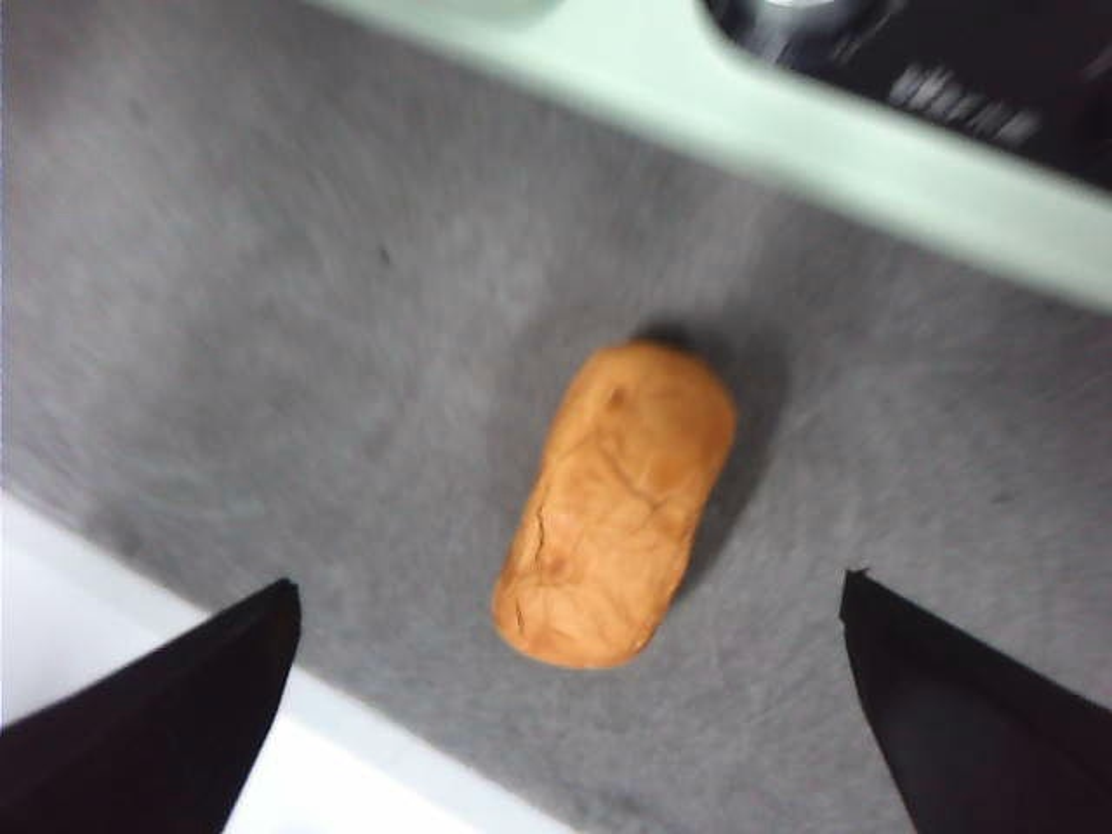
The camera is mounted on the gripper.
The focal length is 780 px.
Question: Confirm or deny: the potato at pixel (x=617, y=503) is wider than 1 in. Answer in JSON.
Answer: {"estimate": true}

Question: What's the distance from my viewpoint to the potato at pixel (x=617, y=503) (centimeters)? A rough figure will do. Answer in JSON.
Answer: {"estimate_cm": 20}

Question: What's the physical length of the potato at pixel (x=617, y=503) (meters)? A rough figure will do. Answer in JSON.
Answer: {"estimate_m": 0.09}

